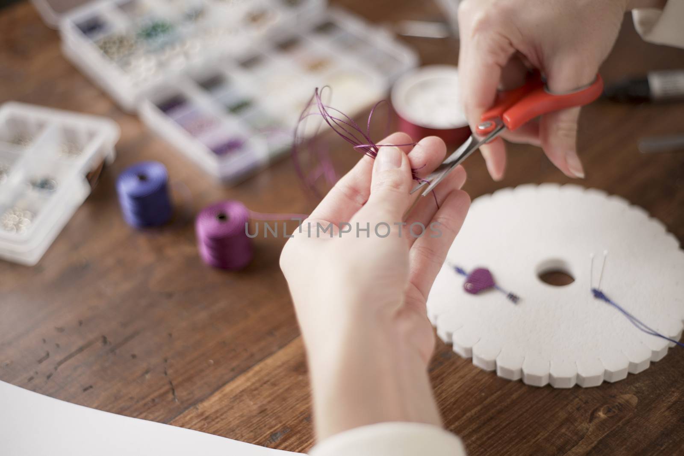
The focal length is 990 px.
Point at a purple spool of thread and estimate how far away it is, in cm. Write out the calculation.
Pixel: (224, 235)
Endpoints: (218, 202), (230, 269)
Size in the image = √((230 − 218)² + (269 − 202)²) = 68 px
Physical size ≈ 3.7 cm
Distance from the camera = focal length × physical size / size in the image = 990 × 3.7 / 68 = 53.9 cm
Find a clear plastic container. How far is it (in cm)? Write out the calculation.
Pixel: (273, 93)
Endpoints: (162, 136), (396, 42)
Size in the image = √((396 − 162)² + (136 − 42)²) = 252 px
Physical size ≈ 16.5 cm
Distance from the camera = focal length × physical size / size in the image = 990 × 16.5 / 252 = 64.8 cm
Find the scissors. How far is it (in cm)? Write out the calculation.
Pixel: (512, 119)
Endpoints: (411, 190), (600, 75)
Size in the image = √((600 − 411)² + (190 − 75)²) = 221 px
Physical size ≈ 11.9 cm
Distance from the camera = focal length × physical size / size in the image = 990 × 11.9 / 221 = 53.3 cm
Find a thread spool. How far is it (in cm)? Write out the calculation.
Pixel: (431, 104)
Endpoints: (408, 72), (459, 143)
Size in the image = √((459 − 408)² + (143 − 72)²) = 87 px
Physical size ≈ 5.5 cm
Distance from the camera = focal length × physical size / size in the image = 990 × 5.5 / 87 = 62.6 cm
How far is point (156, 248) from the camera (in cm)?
56.3
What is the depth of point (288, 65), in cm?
66.0
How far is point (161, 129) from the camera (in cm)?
62.7
